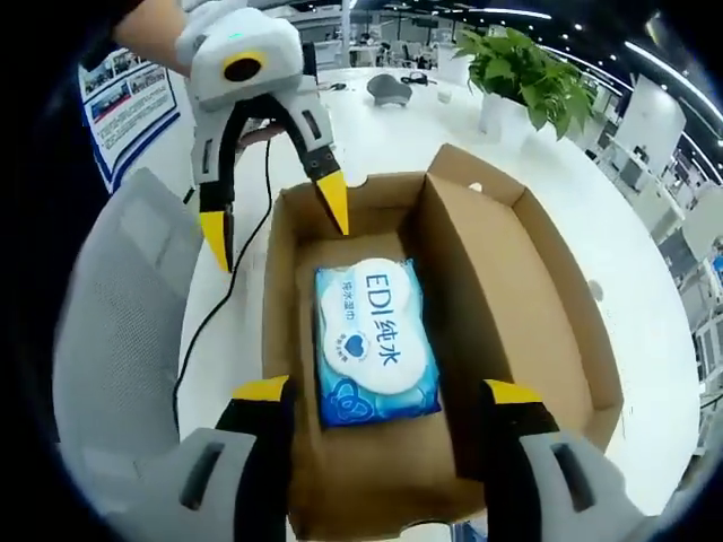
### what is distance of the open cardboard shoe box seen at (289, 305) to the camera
~20.6 cm.

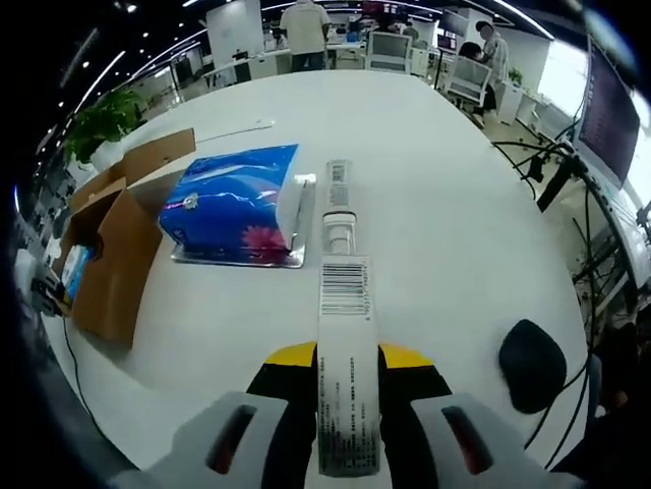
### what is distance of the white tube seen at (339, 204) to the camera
~18.0 cm.

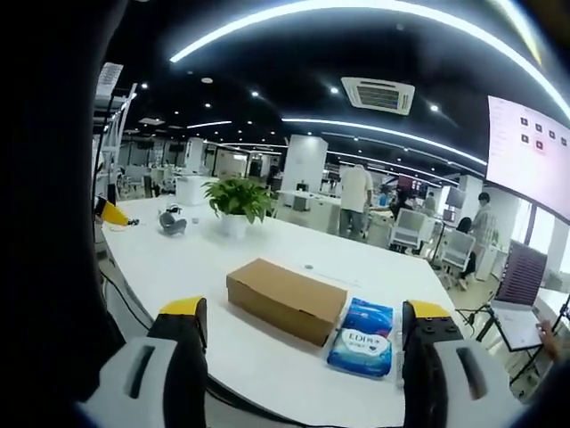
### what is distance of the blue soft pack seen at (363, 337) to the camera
~34.4 cm.

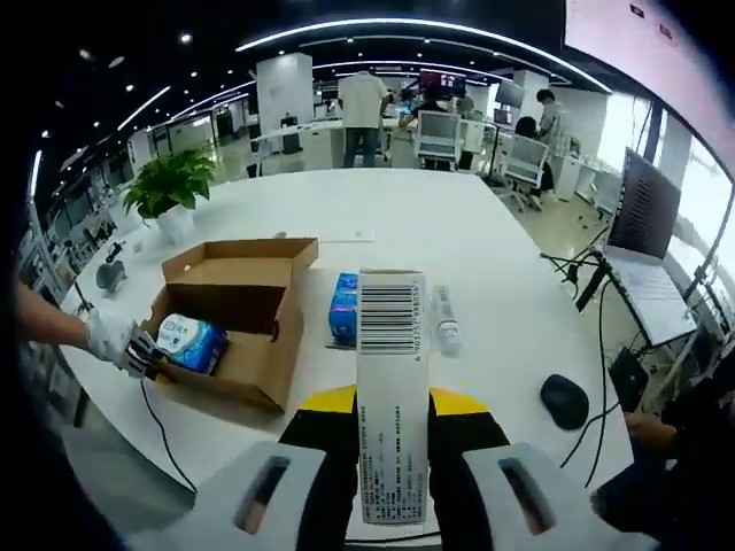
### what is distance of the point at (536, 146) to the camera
~199.4 cm.

